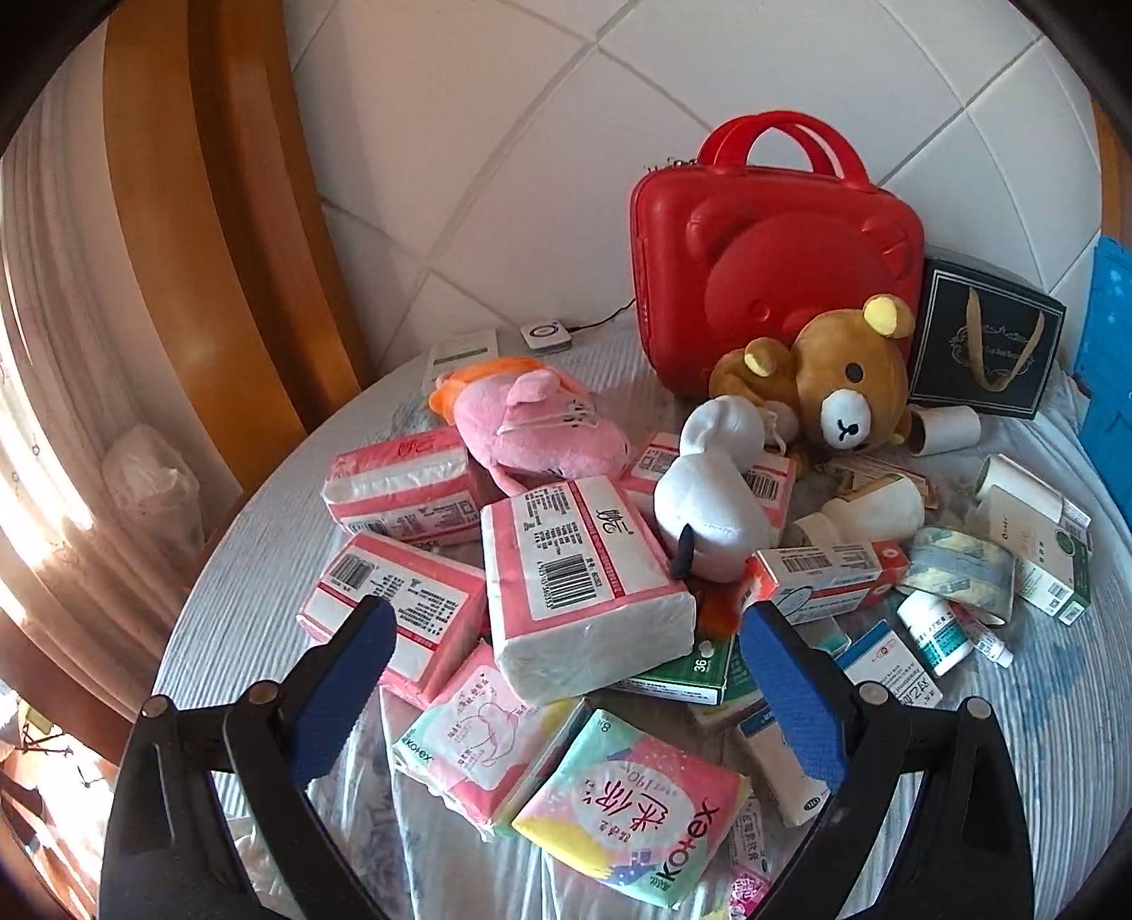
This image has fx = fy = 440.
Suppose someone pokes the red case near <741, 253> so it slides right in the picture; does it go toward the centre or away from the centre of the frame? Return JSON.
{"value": "away from the centre"}
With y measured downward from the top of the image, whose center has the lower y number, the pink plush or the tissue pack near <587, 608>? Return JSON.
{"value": "the pink plush"}
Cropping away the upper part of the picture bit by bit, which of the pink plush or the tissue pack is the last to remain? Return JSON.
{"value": "the tissue pack"}
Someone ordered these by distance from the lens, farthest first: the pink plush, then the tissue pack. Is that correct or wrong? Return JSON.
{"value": "correct"}
